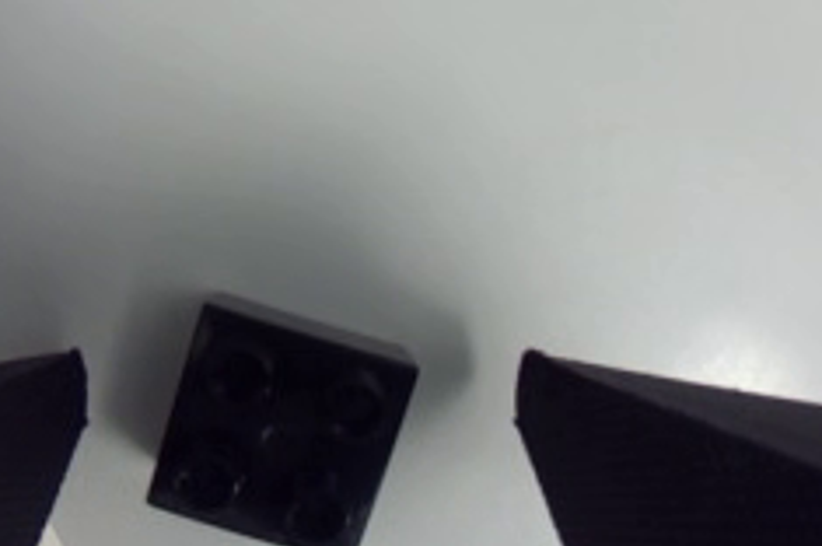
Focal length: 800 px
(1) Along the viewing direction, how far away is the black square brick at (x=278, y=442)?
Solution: 10.6cm
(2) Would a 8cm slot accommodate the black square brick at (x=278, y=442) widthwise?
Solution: yes
